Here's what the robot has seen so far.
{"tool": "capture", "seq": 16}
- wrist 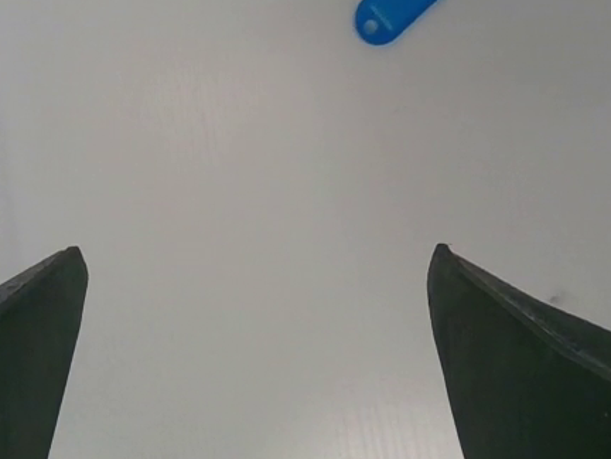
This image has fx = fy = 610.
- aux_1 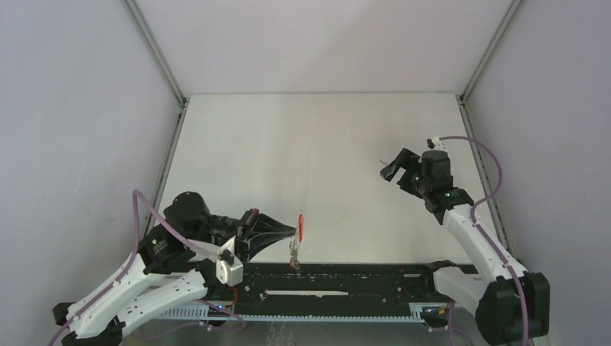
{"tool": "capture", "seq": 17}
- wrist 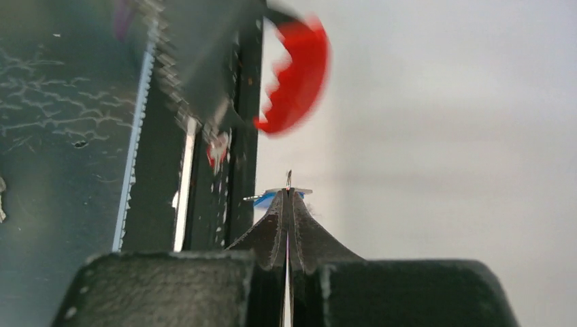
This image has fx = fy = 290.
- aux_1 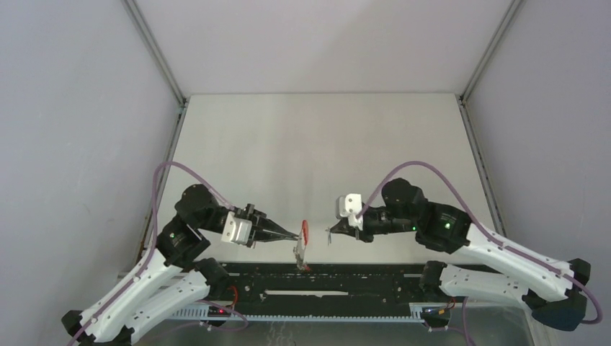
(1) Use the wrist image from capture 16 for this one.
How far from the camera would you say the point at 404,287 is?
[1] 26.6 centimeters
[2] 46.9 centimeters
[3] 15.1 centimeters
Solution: 1
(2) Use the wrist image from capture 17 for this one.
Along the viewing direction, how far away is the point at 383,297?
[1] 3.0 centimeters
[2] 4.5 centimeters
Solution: 1
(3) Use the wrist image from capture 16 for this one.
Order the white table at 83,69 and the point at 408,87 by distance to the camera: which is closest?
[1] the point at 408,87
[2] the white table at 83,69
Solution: 1
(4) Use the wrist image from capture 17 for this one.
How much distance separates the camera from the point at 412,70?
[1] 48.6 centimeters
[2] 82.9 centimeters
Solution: 1
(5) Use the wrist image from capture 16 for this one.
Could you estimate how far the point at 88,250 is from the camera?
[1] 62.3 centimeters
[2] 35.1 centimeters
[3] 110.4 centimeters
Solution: 2
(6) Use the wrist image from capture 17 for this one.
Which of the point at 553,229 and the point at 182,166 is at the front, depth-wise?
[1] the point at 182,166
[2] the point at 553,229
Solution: 1
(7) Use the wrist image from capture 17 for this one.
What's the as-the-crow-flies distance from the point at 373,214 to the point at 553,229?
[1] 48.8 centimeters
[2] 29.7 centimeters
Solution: 2
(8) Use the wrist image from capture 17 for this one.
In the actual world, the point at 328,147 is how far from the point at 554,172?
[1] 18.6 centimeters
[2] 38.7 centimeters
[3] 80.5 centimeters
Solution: 2
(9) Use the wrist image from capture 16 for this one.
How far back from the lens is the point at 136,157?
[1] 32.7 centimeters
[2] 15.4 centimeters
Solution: 1
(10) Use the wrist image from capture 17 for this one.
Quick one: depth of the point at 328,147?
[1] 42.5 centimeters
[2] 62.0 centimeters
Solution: 1
